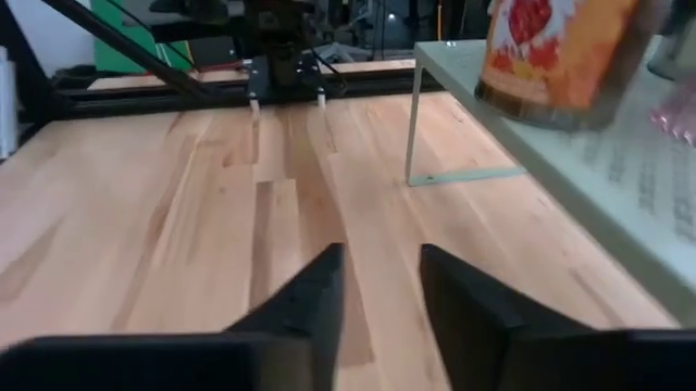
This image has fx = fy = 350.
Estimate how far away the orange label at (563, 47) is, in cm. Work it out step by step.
True span ≈ 5.8 cm
Edge pixels: (488, 35), (611, 55)
Apparent span = √((611 − 488)² + (55 − 35)²) = 125 px
Distance from the camera = focal length × true span / apparent span = 350 × 5.8 / 125 = 16.2 cm
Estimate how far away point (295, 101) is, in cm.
57.7
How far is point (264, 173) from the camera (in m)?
0.416
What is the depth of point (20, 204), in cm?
37.0
